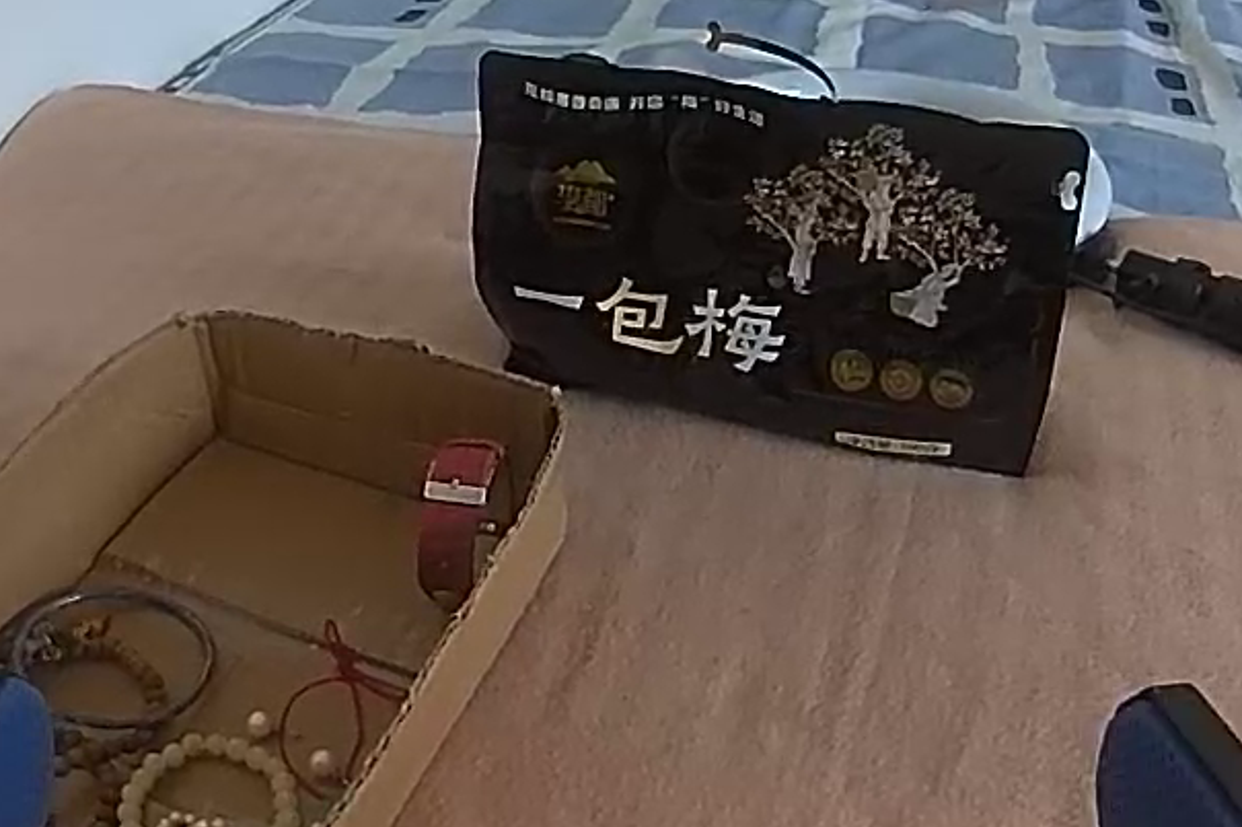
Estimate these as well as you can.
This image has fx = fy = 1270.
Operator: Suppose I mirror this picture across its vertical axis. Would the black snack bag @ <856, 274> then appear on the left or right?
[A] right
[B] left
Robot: B
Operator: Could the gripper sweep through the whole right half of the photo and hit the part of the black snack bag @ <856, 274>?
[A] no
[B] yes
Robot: B
